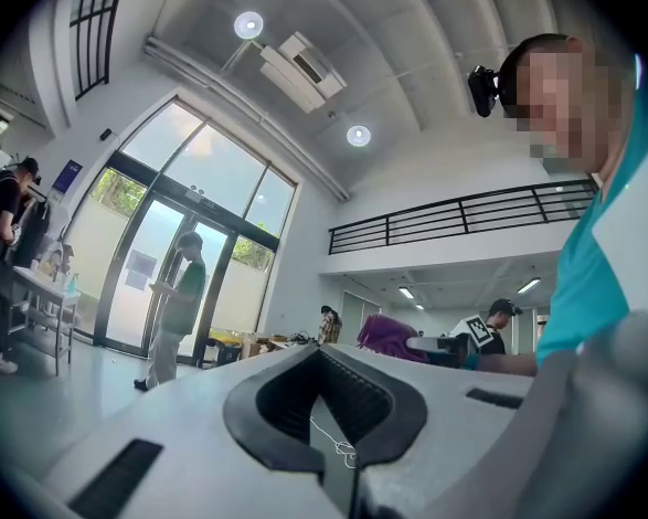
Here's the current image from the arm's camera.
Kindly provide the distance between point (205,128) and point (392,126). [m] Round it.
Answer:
4.2 meters.
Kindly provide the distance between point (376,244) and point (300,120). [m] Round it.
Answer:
3.6 meters.
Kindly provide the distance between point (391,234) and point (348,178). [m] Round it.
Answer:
2.5 meters.
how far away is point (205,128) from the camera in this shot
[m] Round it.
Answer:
2.3 meters.
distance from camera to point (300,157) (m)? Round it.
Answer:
3.5 meters.
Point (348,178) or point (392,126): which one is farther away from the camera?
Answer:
Point (348,178).
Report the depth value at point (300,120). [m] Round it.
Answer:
3.5 meters.
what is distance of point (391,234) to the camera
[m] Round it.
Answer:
3.3 meters.
